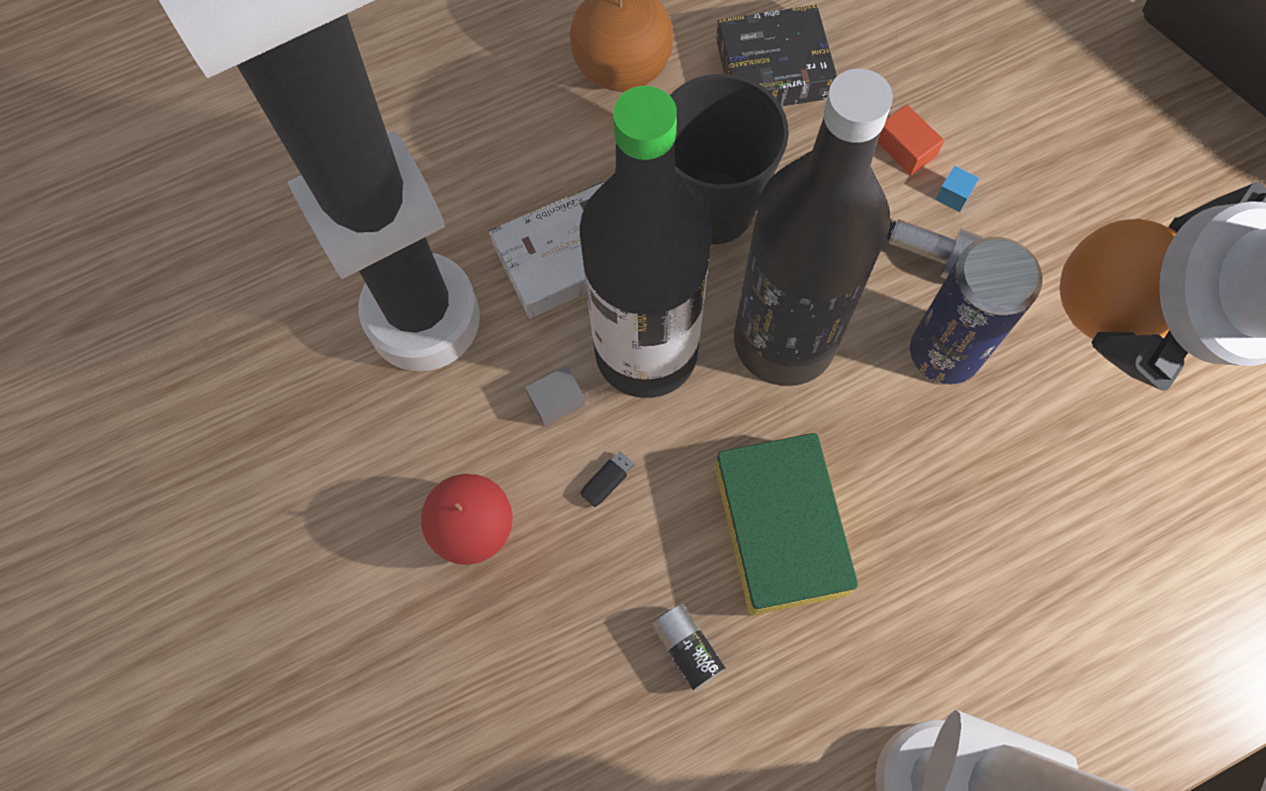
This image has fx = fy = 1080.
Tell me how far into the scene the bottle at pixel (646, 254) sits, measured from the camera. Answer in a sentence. The range from the camera to the bottle at pixel (646, 254) is 58.9 cm.
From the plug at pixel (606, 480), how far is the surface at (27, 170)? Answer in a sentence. The actual distance between the plug at pixel (606, 480) and the surface at (27, 170) is close to 52.6 cm.
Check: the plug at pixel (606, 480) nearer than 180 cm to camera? Yep.
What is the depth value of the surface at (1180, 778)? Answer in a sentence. Measured from the camera, the surface at (1180, 778) is 69.3 cm away.
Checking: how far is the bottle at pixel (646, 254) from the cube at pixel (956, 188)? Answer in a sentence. The bottle at pixel (646, 254) and the cube at pixel (956, 188) sit about 33.4 cm from each other.
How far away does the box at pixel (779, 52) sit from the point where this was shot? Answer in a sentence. The photo places the box at pixel (779, 52) at a depth of 84.8 cm.
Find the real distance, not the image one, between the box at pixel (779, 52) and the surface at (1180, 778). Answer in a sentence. Taking depth into account, the box at pixel (779, 52) and the surface at (1180, 778) are 58.6 cm apart.
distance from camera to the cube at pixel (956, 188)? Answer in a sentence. Along the camera's viewing axis, the cube at pixel (956, 188) is 81.3 cm out.
